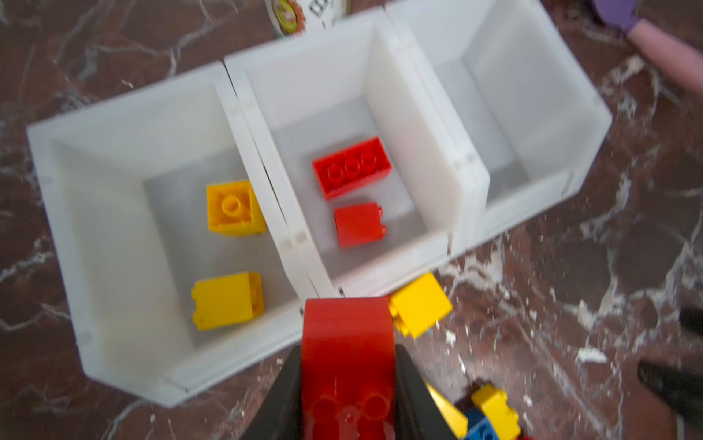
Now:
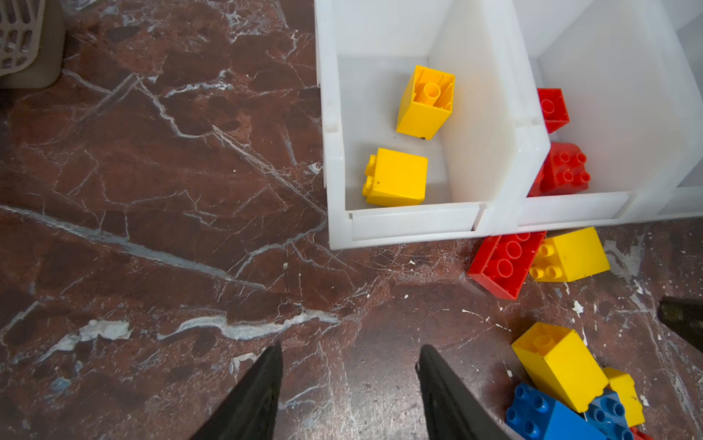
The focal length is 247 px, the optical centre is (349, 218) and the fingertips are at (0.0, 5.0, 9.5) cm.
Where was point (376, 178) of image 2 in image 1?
[198, 315]
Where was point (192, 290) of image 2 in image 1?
out of view
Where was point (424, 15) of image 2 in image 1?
[205, 124]
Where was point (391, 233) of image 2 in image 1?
[224, 368]
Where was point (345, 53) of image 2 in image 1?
[152, 174]
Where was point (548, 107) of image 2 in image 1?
[369, 160]
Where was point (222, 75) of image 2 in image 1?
[38, 245]
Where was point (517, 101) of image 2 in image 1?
[278, 220]
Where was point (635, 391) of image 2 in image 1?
[507, 406]
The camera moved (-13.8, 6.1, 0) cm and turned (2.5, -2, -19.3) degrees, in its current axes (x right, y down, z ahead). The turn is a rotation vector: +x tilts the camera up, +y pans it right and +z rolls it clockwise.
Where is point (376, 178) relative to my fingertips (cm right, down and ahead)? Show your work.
Same point in image 1: (198, 315)
Lens distortion: small
With the camera's turn undone = (198, 315) rotated by (-2.5, 2, 19.3) degrees = (183, 271)
Shift in x = 183 - 376 = -193 px
Pixels from centre = 183 - 349 = -166 px
Depth = (focal length * move right - pixels from centre * move ahead) / shift = (247 * (-13.8) - (-166) * 0) / (-193) = (-3408.6 - 0) / (-193) = -3408.6 / (-193) = 17.7 cm
Right of the camera ≈ 1.9 cm
Down from the camera ≈ -2.7 cm
From the fingertips = (right, down, depth) - fingertips = (1.9, -2.7, 17.7) - (0.0, 5.0, 9.5) = (1.9, -7.7, 8.2) cm
If I closed now, would that point be between the fingertips? no
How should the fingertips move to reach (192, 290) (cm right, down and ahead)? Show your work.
Same point in image 1: out of view, so can't triangulate
Estimated depth ≈ 18.0 cm
Right of the camera ≈ -11.5 cm
Down from the camera ≈ 4.9 cm
From the fingertips = (right, down, depth) - fingertips = (-11.5, 4.9, 18.0) - (0.0, 5.0, 9.5) = (-11.5, -0.1, 8.5) cm
If I closed now, would that point be between the fingertips? no
